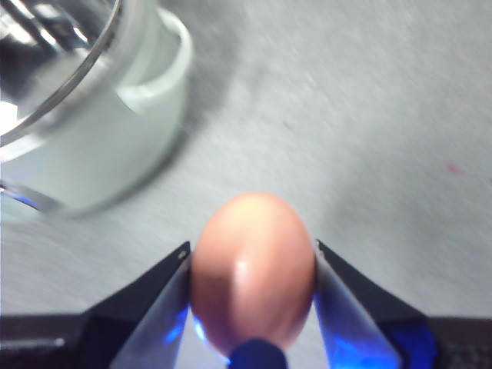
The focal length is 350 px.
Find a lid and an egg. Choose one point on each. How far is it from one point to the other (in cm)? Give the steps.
Lid: pixel (54, 40), depth: about 36.3 cm
Egg: pixel (251, 280), depth: about 10.8 cm
Offset in the image plane: about 27.4 cm
Depth offset = 36.3 - 10.8 = 25.5 cm
Straight-line distance = sqrt(offset in the image plane^2 + depth offset^2) = sqrt(27.4^2 + 25.5^2) = 37.4 cm
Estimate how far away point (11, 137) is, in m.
0.209
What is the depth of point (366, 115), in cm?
34.7
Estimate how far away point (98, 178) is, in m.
0.280
